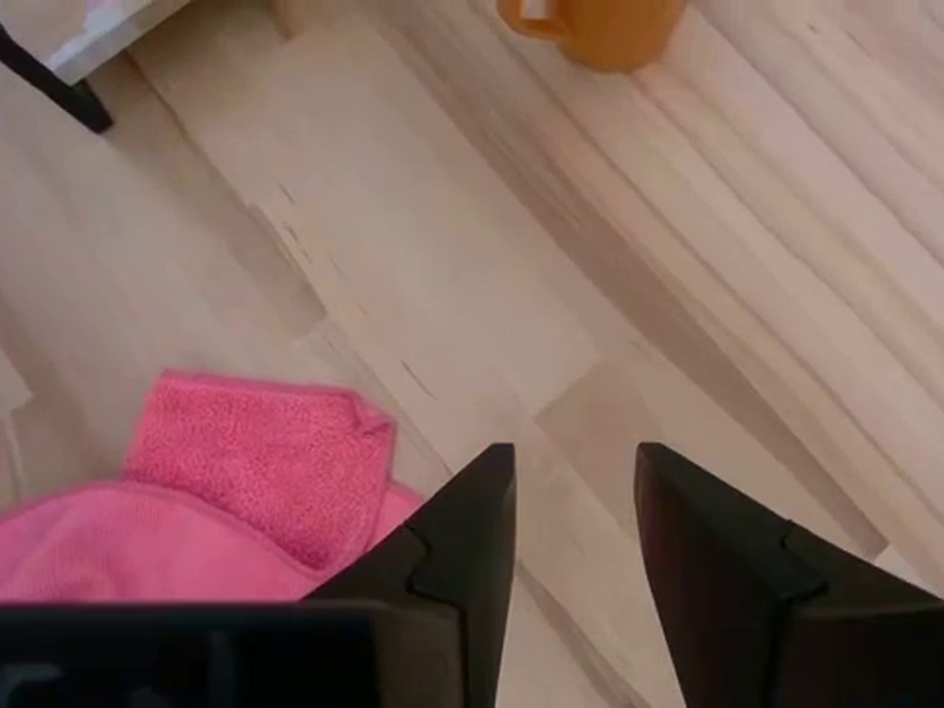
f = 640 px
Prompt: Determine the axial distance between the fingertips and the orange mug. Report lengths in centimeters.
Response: Approximately 24.8 cm

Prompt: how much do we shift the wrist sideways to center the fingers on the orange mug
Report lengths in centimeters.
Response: 3.1 cm right

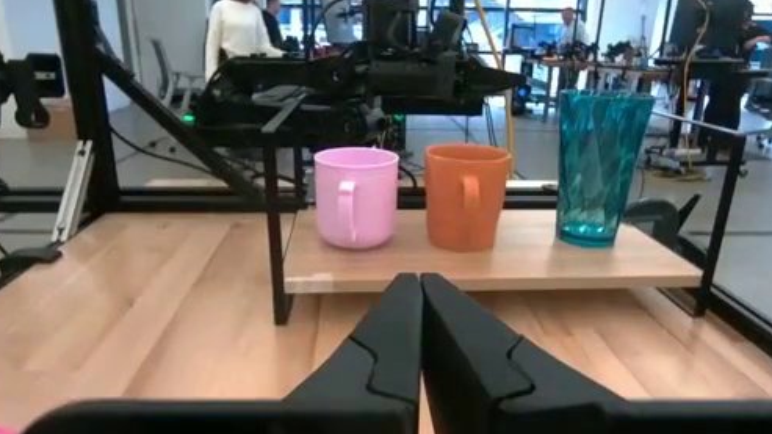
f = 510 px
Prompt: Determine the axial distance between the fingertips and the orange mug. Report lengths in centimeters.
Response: Approximately 37.5 cm

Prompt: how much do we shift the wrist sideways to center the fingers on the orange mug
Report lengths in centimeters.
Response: 7.4 cm right

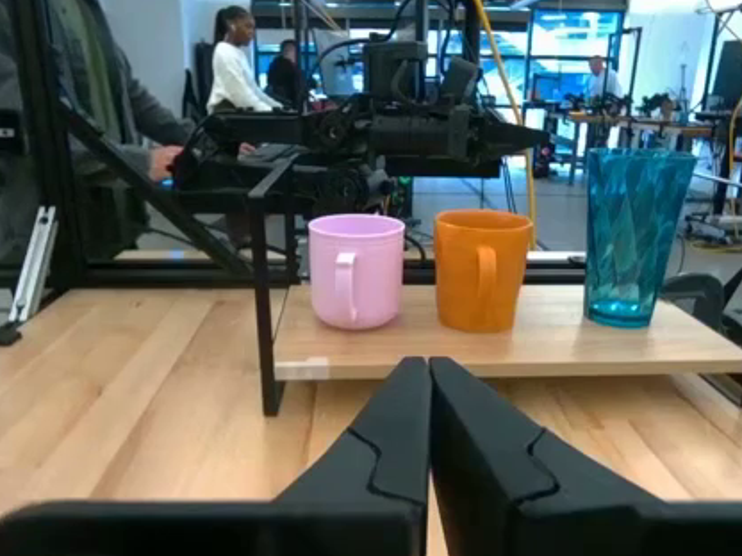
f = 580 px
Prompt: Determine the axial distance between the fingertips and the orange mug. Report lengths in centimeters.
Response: Approximately 37.3 cm

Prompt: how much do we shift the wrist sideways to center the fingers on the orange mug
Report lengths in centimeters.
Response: 7.7 cm right

